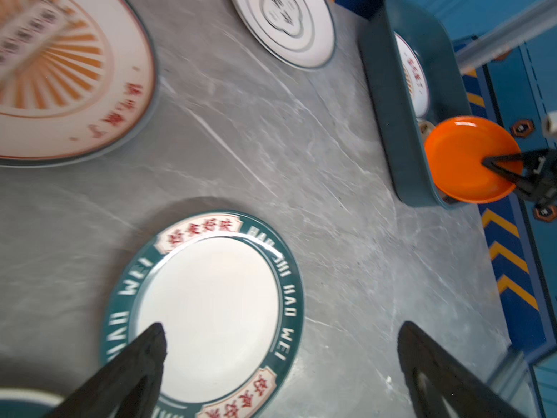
Query: Does the white sunburst plate at (71, 106) lie left or right of the jaws? Reply in plain English.
Result: Looks like left.
Query: To line the tool tip up with the white sunburst plate at (71, 106), do you move up or down in the image? Reply in plain English.
Result: It has to go up to point at the white sunburst plate at (71, 106).
Query: Looking at the image, how far left or right of the fingertips is the green-rimmed plate at (212, 280)? (Unit: mm) Reply in plain English.
Result: Roughly 69 mm to the left.
Query: If the gripper moves 310 mm in the direction it points, is it still short of the white sunburst plate at (71, 106), or not?
Result: No.
